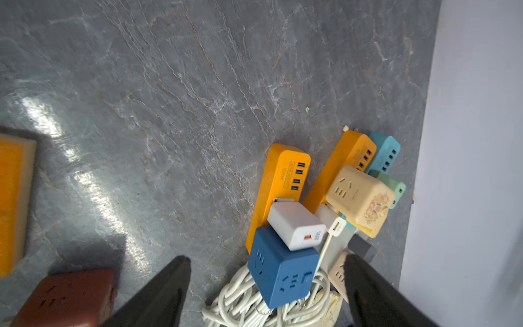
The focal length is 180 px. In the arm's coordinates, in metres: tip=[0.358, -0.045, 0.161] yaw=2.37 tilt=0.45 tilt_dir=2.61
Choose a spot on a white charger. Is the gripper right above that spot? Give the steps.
White charger: pixel (295, 226)
Going straight down, the gripper lands at: (210, 163)
Gap right in the image ≈ 0.069 m
Gap up in the image ≈ -0.049 m
Image right, in the arm's axes = (cos(yaw), sin(yaw)) = (cos(2.37), sin(2.37)) = (-0.717, 0.697)
Image up, in the arm's axes = (-sin(yaw), cos(yaw)) = (-0.697, -0.717)
Move = gap right × image right + gap up × image up = 0.069 × (-0.717, 0.697) + (-0.049) × (-0.697, -0.717) = (-0.015, 0.083) m
Target = tip + move = (0.358, -0.045) + (-0.015, 0.083) = (0.343, 0.038) m
Length of the move = √((-0.015)² + 0.083²) = 0.084 m
Lined up (within 0.02 m)? 0.084 ≥ 0.02, so no
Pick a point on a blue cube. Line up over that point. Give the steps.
Blue cube: pixel (282, 272)
Going straight down, the gripper lands at: (210, 163)
Gap right in the image ≈ 0.047 m
Gap up in the image ≈ -0.087 m
Image right, in the arm's axes = (cos(yaw), sin(yaw)) = (cos(2.37), sin(2.37)) = (-0.717, 0.697)
Image up, in the arm's axes = (-sin(yaw), cos(yaw)) = (-0.697, -0.717)
Move = gap right × image right + gap up × image up = 0.047 × (-0.717, 0.697) + (-0.087) × (-0.697, -0.717) = (0.027, 0.095) m
Target = tip + move = (0.358, -0.045) + (0.027, 0.095) = (0.385, 0.050) m
Length of the move = √(0.027² + 0.095²) = 0.099 m
Lined up to begin with (within 0.02 m)? 0.099 ≥ 0.02, so no
